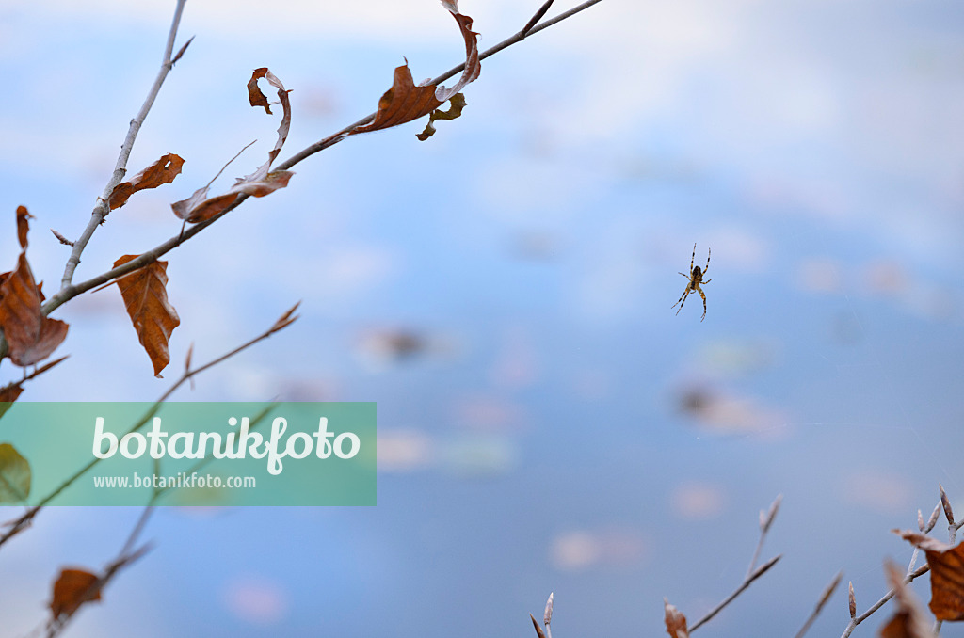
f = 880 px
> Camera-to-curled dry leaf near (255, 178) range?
roughly 33.6cm
